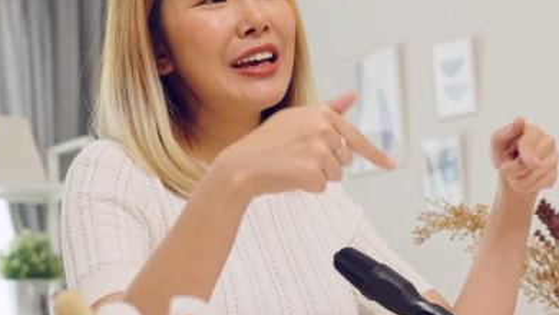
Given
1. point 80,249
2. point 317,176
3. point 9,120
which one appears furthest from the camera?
point 9,120

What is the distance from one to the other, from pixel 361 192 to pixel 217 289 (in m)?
2.37

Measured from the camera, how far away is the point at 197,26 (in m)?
1.50

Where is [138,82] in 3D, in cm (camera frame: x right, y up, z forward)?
(-18, 10, 154)

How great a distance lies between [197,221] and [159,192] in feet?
1.48

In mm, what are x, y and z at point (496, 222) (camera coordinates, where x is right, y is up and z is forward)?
(277, -83, 1510)

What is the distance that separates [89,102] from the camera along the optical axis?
4249 millimetres

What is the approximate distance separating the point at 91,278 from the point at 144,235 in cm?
13

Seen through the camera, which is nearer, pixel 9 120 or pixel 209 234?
pixel 209 234

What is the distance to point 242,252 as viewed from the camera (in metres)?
1.54

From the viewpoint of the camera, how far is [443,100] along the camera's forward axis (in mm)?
3484

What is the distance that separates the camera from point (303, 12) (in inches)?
161

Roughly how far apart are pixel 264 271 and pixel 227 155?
1.76 feet

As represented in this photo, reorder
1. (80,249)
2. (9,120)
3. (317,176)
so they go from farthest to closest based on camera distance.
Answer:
1. (9,120)
2. (80,249)
3. (317,176)

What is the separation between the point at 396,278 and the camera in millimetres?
1175

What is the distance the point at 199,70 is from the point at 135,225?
9.1 inches

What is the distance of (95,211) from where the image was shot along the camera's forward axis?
1.36 metres

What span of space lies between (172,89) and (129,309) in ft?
2.71

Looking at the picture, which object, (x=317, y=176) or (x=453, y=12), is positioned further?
(x=453, y=12)

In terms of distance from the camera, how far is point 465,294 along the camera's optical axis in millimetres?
1546

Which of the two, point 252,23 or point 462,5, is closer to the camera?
point 252,23

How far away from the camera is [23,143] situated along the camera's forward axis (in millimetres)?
3959

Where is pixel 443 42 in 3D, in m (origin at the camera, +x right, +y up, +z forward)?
(0.48, 0.34, 3.50)
